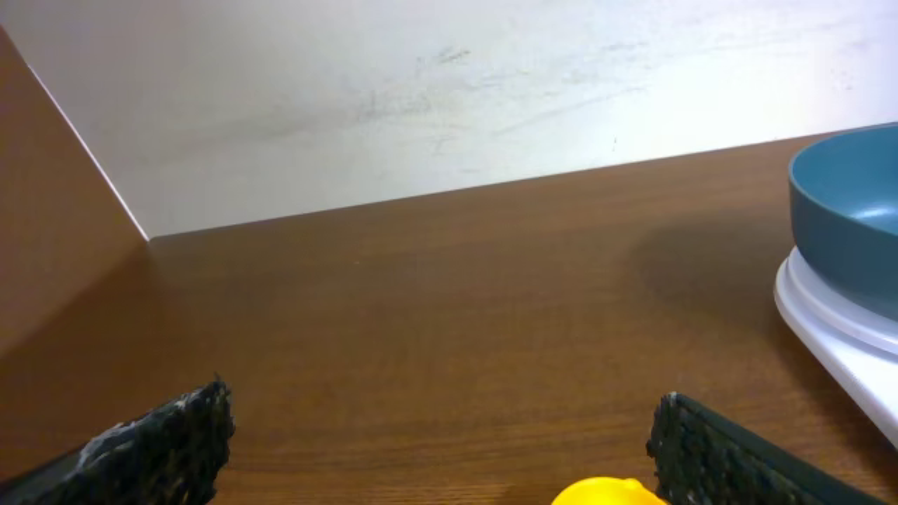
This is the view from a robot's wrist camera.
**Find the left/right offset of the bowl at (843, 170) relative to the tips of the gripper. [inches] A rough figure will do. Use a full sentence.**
Compared with the fingertips, the bowl at (843, 170) sits off to the side by 11 inches right.

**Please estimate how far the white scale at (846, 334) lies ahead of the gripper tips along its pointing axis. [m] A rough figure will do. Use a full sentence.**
Looking down the gripper's axis, the fingertips are behind the white scale at (846, 334) by 0.15 meters.

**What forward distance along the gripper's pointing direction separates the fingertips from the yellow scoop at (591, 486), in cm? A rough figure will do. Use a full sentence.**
The approach depth from the fingertips to the yellow scoop at (591, 486) is about 7 centimeters.

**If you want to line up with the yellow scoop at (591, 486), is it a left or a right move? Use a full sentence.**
The lateral correction needed for the yellow scoop at (591, 486) is to the right.

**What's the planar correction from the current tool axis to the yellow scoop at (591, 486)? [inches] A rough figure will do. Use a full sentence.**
The sideways and vertical offset from the gripper's axis to the yellow scoop at (591, 486) is 3 inches right and 5 inches down.

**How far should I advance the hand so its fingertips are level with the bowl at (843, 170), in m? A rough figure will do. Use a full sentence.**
Along the tool axis, the bowl at (843, 170) sits beyond the tool tip by 0.24 meters.

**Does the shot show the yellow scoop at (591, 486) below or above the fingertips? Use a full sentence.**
In the shot, the yellow scoop at (591, 486) is below the fingertips.

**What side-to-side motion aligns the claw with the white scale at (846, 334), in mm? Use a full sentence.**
The horizontal offset in the image from the tool tip to the white scale at (846, 334) is 232 millimeters right.

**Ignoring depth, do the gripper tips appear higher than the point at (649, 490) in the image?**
Yes.

